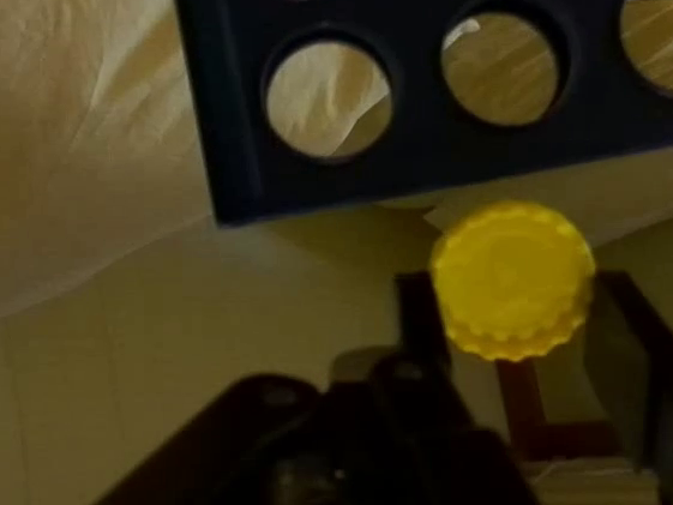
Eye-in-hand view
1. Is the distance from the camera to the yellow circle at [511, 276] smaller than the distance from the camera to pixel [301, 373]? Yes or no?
yes
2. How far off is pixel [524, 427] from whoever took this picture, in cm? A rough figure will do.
219
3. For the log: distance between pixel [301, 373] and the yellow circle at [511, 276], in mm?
1570
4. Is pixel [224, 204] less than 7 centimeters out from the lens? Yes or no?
no
